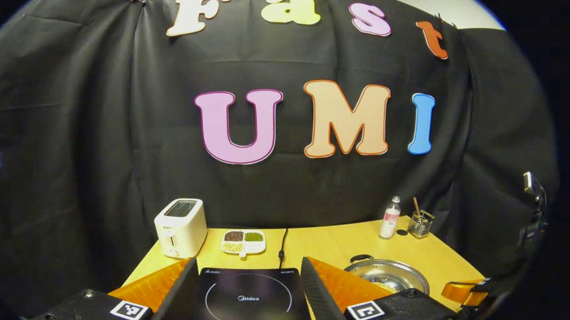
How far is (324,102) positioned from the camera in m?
0.676

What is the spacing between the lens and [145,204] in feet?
2.182

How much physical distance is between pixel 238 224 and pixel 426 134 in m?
0.887

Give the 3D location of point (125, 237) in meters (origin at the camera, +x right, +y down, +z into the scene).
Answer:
(-0.605, 0.339, 0.566)

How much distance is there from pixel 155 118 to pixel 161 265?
0.596 m

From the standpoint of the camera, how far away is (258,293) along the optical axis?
38.3 cm

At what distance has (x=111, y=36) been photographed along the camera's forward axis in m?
0.448

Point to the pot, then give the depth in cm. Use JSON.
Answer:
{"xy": [386, 275], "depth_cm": 44.6}

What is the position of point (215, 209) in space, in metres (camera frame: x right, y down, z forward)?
(-0.261, 0.215, 0.733)

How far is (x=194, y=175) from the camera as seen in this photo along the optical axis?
2.287ft

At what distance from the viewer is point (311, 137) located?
70.1cm

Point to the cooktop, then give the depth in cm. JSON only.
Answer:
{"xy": [250, 311], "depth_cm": 32.2}

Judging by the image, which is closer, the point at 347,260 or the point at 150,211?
the point at 347,260

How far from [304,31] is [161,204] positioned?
94.4 cm

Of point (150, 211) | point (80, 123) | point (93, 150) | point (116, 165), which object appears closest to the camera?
point (80, 123)

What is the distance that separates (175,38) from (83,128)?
0.531 metres

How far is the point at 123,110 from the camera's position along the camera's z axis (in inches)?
23.40

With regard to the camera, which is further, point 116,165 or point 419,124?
point 419,124

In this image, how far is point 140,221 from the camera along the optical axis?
646mm
